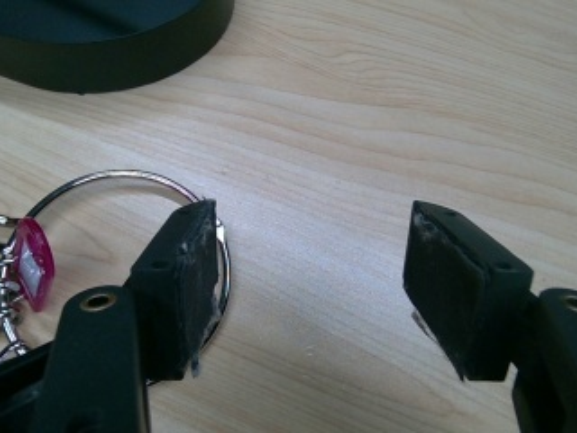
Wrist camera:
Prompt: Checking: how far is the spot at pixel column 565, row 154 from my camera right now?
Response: about 21 centimetres

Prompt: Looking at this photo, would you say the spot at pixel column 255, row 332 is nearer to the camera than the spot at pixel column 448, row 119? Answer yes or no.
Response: yes

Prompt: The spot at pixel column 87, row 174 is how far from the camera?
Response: about 17 centimetres

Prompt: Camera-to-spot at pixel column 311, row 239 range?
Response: about 17 centimetres

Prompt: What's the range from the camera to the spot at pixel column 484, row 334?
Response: about 7 centimetres

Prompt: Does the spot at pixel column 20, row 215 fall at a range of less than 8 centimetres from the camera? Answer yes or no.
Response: no

